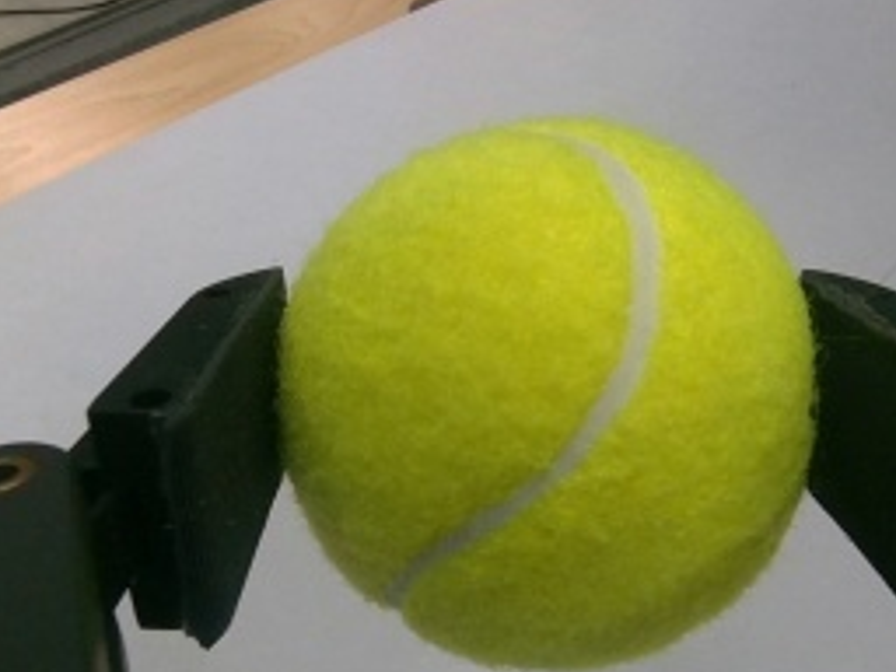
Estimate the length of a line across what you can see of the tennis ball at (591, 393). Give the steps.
True span ≈ 6.5 cm
Opposite edges: (281, 393), (810, 393)
Apparent span = 810 − 281 = 529 px
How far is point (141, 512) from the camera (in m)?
0.077
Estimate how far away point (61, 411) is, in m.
0.267
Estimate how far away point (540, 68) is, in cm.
41.5
